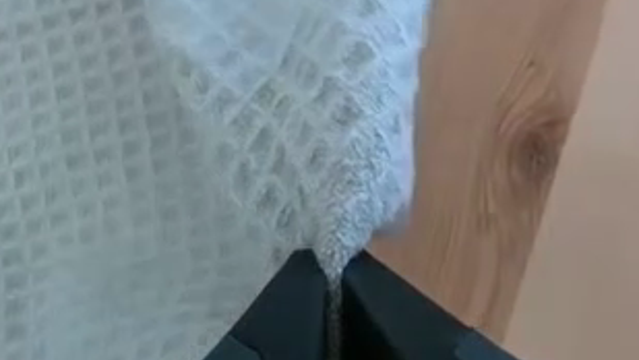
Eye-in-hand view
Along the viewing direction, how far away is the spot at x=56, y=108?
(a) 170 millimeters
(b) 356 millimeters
a
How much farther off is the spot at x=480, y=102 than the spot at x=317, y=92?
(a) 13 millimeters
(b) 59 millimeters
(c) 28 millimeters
b
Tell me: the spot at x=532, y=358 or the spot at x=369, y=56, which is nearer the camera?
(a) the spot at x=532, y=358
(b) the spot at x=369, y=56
b
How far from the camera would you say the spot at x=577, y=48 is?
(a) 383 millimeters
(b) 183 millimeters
b
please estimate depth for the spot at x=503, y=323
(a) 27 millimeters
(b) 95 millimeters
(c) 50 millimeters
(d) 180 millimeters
d
